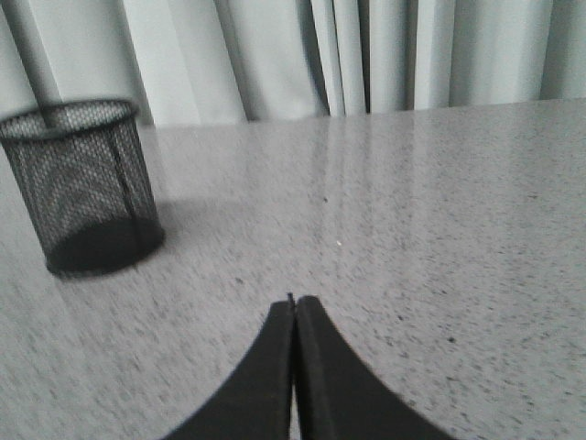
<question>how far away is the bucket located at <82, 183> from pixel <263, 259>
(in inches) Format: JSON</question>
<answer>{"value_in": 4.7}</answer>
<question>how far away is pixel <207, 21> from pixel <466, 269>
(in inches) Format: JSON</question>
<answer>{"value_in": 18.1}</answer>
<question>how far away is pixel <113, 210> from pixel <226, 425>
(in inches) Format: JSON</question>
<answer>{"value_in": 9.8}</answer>
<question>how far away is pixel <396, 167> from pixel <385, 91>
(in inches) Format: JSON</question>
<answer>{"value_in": 9.0}</answer>
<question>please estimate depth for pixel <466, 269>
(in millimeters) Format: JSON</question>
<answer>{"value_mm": 267}</answer>
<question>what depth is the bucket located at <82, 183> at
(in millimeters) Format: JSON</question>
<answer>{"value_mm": 271}</answer>
